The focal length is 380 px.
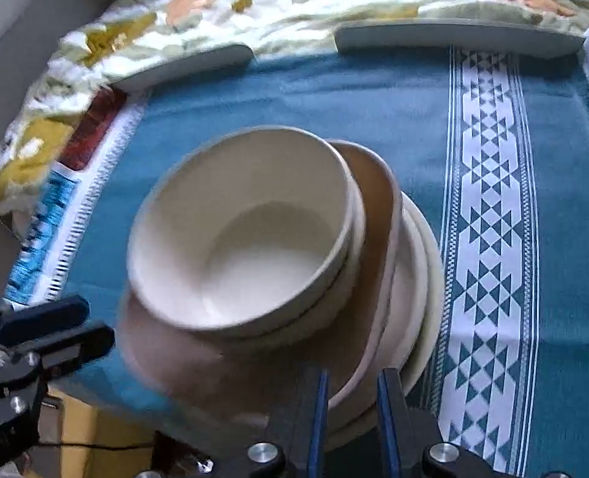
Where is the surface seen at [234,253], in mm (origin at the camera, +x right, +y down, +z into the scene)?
(-30, 7, 186)

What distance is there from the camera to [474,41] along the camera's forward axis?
29.3 cm

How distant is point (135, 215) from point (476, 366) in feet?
1.061

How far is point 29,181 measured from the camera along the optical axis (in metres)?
0.696

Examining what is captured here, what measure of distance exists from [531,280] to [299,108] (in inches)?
9.40

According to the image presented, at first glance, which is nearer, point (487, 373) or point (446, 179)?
point (487, 373)

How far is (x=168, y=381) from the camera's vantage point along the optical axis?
0.497 ft

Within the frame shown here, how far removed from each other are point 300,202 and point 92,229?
0.297 metres

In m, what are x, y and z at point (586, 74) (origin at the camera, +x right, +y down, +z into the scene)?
(0.245, -0.156, 0.236)

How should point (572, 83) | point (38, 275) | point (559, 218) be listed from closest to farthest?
1. point (559, 218)
2. point (572, 83)
3. point (38, 275)

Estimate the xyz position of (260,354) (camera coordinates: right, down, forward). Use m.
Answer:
(-0.015, 0.047, 0.152)

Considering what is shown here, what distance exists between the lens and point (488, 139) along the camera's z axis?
0.819 feet

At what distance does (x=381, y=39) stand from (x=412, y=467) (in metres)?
0.365

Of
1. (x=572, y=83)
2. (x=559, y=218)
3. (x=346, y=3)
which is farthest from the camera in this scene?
(x=346, y=3)

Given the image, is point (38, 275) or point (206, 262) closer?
point (206, 262)

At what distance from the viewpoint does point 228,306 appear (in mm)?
172

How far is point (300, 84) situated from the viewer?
0.345 m

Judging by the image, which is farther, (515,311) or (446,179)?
(446,179)

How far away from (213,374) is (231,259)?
0.057 m

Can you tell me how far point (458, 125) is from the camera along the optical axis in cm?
26.5

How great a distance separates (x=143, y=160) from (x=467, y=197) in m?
0.326

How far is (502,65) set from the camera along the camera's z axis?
27.8cm

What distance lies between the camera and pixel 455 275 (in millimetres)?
216
